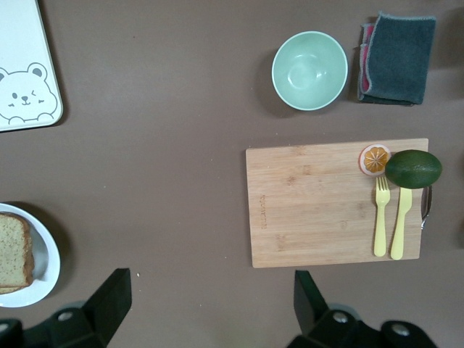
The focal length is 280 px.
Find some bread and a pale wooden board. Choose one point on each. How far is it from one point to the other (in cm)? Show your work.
Bread: pixel (17, 259), depth ≈ 52.2 cm
Pale wooden board: pixel (312, 199), depth ≈ 52.2 cm
Gap across the image ≈ 56.4 cm
Depth gap = 52.2 - 52.2 = 0.0 cm
Total distance = sqrt(gap across the image^2 + depth gap^2) = sqrt(56.4^2 + 0.0^2) = 56.4 cm
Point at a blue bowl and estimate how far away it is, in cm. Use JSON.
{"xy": [309, 65], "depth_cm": 47.2}
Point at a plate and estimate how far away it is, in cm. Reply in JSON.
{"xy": [46, 272], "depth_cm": 55.9}
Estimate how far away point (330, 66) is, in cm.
45.6
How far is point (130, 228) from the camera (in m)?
0.560
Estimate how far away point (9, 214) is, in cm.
52.4
